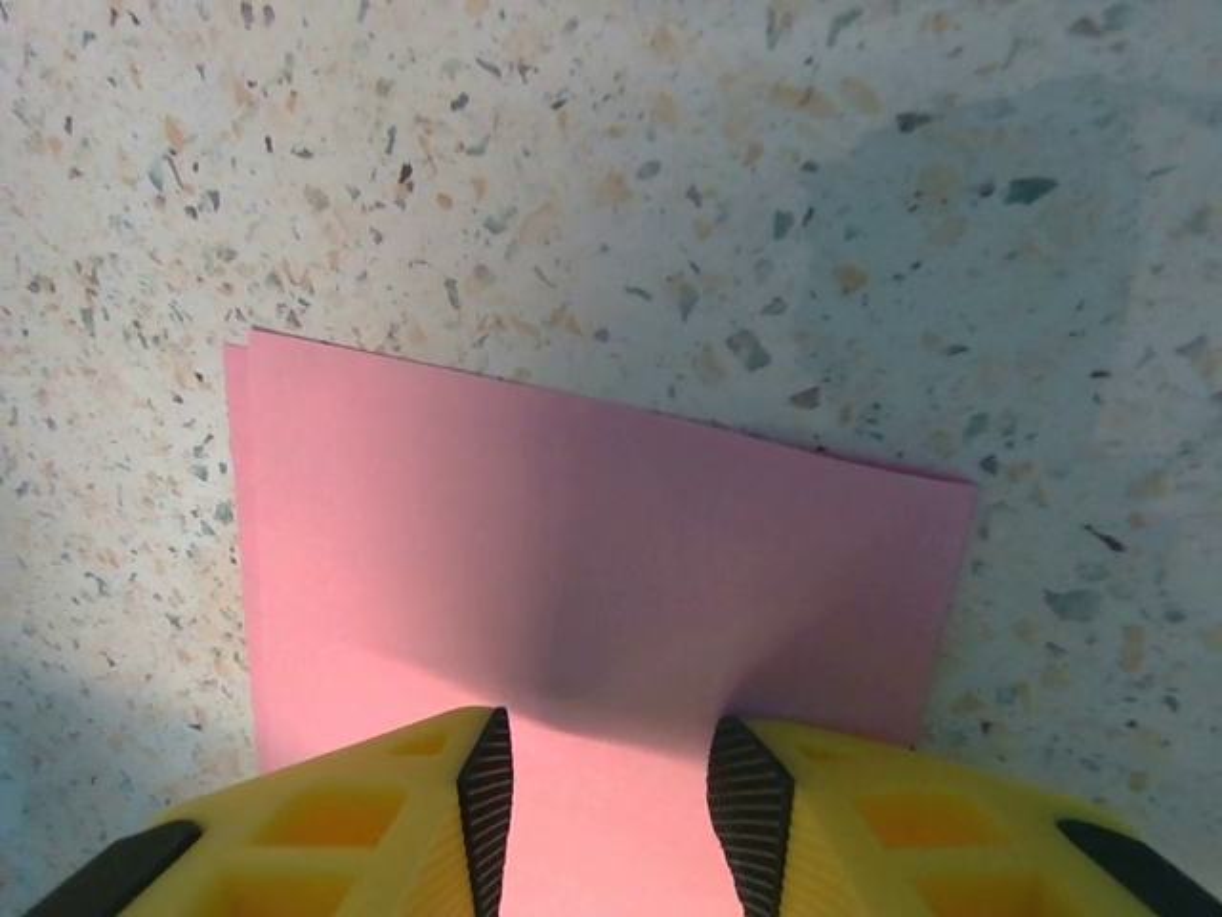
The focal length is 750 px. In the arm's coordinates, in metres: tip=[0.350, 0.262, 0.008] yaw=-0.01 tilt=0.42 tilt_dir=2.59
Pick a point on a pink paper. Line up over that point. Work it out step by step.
Pink paper: at (621, 574)
Where the gripper would land: (631, 733)
Offset right in the image ≈ 0.000 m
Offset up in the image ≈ 0.022 m
Image right, in the arm's axes = (cos(yaw), sin(yaw)) = (cos(-0.01), sin(-0.01)) = (1.000, -0.010)
Image up, in the arm's axes = (-sin(yaw), cos(yaw)) = (0.010, 1.000)
Move = offset right · image right + offset up · image up = 0.000 · (1.000, -0.010) + 0.022 · (0.010, 1.000) = (0.000, 0.022) m
New position = tip + move = (0.350, 0.262) + (0.000, 0.022) = (0.350, 0.284) m
Distance to move = √(0.000² + 0.022²) = 0.022 m
Lined up already (within 0.02 m)? 0.022 ≥ 0.02, so no
